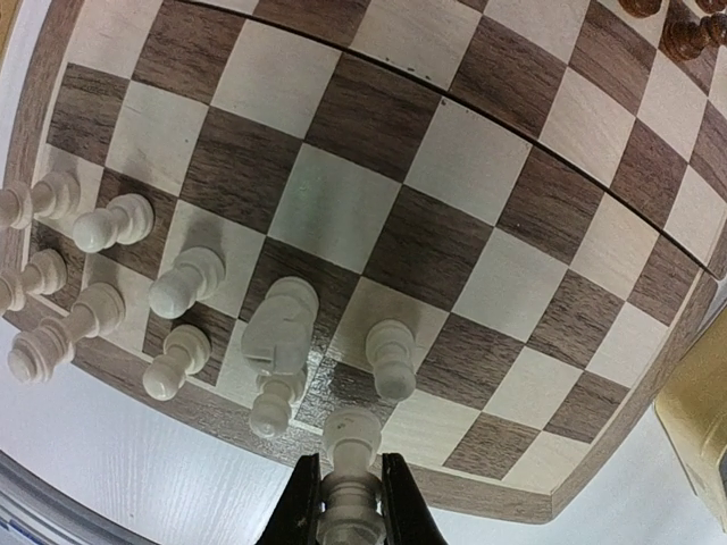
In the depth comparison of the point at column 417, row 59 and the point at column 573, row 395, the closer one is the point at column 417, row 59.
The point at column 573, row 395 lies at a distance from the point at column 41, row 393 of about 26.5 cm.
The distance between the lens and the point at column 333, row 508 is 7.9 cm.
